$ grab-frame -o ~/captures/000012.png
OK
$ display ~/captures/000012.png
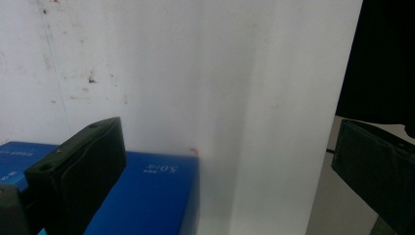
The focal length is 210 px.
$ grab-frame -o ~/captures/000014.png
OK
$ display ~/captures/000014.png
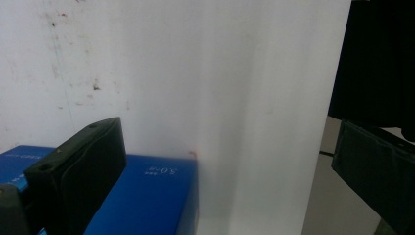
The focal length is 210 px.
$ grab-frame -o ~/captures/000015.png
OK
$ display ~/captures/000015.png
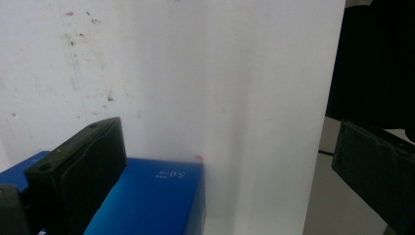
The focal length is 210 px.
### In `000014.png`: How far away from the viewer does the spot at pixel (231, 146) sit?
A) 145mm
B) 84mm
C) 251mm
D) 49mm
C

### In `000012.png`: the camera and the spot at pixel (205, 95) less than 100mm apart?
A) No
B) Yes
A

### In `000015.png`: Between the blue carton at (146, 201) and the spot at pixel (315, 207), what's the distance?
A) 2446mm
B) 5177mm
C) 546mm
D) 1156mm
D

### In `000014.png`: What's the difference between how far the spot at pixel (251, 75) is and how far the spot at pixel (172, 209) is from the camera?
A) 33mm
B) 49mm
A

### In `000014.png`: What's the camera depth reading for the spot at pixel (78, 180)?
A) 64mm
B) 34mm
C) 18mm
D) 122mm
A

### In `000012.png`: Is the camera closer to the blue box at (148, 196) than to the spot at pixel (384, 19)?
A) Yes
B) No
A

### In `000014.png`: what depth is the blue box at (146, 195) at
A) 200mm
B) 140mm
A

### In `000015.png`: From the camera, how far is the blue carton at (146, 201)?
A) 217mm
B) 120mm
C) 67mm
A

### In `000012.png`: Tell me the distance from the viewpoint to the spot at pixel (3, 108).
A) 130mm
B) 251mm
B

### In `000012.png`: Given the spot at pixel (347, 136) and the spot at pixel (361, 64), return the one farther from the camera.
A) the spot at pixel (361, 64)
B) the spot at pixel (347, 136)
A

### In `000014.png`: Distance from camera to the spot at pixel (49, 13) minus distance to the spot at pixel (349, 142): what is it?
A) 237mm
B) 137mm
B

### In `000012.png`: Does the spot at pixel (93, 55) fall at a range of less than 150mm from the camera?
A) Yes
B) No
B

